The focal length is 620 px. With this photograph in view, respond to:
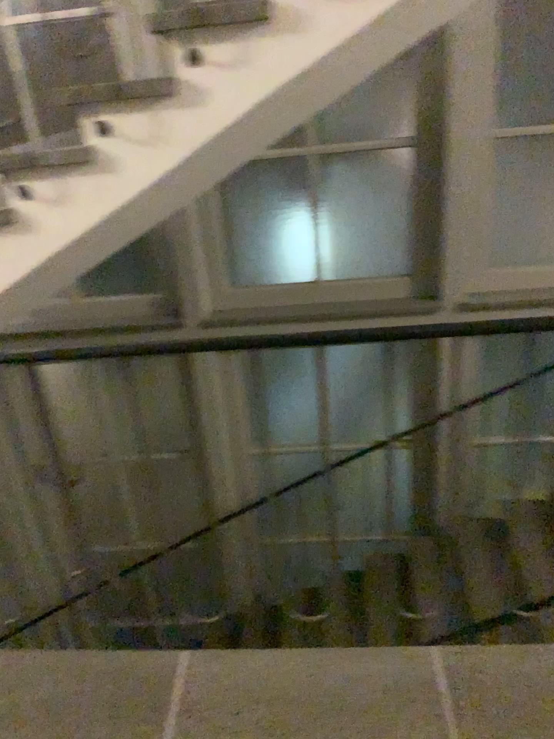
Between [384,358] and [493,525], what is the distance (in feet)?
4.45

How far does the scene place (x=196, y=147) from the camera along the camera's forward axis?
1.90 m

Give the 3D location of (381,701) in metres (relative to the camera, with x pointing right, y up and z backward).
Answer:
(0.26, -0.84, -1.52)

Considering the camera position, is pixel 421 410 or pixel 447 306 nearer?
pixel 447 306

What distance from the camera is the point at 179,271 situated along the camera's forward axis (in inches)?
158

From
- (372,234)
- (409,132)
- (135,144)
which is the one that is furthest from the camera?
(372,234)

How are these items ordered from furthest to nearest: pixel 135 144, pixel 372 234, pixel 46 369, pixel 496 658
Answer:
pixel 46 369
pixel 372 234
pixel 135 144
pixel 496 658

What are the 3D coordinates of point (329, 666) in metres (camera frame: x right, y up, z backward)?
(0.14, -0.80, -1.62)

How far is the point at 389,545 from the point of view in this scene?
4684 millimetres

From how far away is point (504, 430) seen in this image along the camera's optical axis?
4.38 metres

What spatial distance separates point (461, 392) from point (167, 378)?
2.09 meters

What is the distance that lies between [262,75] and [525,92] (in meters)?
2.30

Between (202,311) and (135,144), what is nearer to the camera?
(135,144)

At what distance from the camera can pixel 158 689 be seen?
5.26ft

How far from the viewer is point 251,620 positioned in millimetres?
4555

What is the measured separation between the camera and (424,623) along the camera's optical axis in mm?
3809

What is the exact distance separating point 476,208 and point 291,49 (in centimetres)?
232

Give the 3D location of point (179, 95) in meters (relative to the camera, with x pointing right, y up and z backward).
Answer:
(-0.29, 0.79, -1.83)

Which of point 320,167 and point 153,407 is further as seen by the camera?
point 153,407

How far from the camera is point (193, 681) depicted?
1.61 metres

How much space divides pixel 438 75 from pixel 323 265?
1296 millimetres

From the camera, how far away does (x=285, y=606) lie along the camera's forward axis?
4.66 meters

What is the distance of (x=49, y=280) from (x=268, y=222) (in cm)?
198
